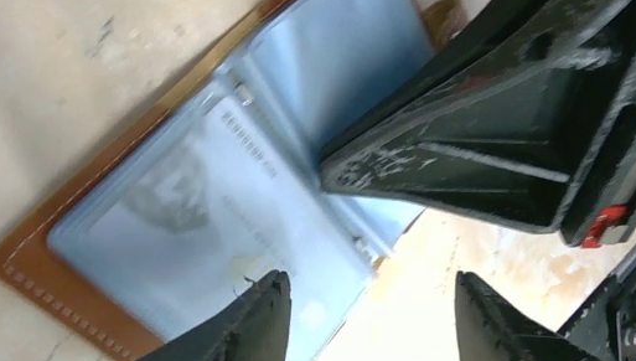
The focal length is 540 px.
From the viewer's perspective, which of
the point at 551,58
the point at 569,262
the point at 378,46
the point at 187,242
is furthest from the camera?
the point at 569,262

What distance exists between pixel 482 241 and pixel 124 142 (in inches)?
6.97

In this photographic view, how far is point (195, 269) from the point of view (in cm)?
15.6

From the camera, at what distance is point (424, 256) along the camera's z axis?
0.23 meters

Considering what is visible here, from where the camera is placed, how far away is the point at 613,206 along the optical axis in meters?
0.15

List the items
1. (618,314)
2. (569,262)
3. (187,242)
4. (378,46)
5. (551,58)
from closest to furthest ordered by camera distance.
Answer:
(551,58)
(187,242)
(378,46)
(569,262)
(618,314)

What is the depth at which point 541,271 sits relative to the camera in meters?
0.30

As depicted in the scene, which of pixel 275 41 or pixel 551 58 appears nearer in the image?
pixel 551 58

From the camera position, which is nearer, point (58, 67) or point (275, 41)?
point (58, 67)

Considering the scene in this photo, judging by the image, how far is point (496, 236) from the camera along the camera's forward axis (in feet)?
0.87

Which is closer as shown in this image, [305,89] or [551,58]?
[551,58]

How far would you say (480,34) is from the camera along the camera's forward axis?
159 mm

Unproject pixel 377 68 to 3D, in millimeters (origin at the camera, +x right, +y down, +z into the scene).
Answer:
(21, -38, 185)

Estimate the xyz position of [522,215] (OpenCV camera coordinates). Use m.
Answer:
(0.069, 0.012, 0.175)

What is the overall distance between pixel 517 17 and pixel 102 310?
14.0 cm

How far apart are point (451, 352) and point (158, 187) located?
173 mm

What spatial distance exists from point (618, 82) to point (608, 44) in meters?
0.01

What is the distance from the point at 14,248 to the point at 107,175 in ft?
0.09

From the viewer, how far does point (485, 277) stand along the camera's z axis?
0.26 m

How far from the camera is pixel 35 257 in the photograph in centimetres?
13.7

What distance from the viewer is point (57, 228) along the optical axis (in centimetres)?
13.8

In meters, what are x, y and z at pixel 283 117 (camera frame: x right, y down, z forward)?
(-0.010, -0.019, 0.168)

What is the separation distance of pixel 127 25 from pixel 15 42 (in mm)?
26
